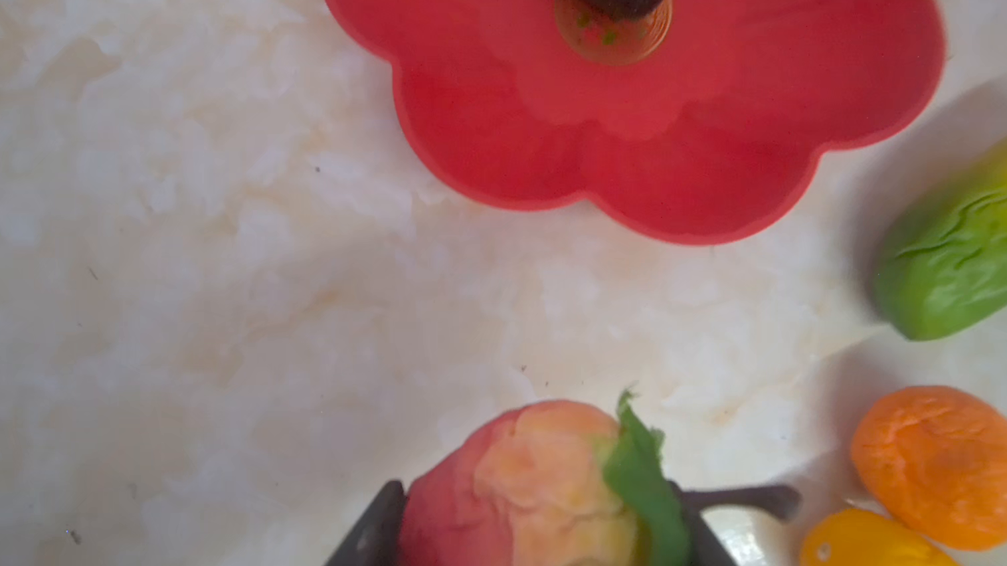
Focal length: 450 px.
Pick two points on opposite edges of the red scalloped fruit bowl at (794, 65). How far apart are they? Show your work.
Real size ≈ 21.8 cm
Opposite edges: (368, 49), (944, 49)
Size in pixels = 944 - 368 = 576 px
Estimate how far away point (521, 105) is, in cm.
21.2
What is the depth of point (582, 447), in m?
0.08
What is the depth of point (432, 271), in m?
0.20
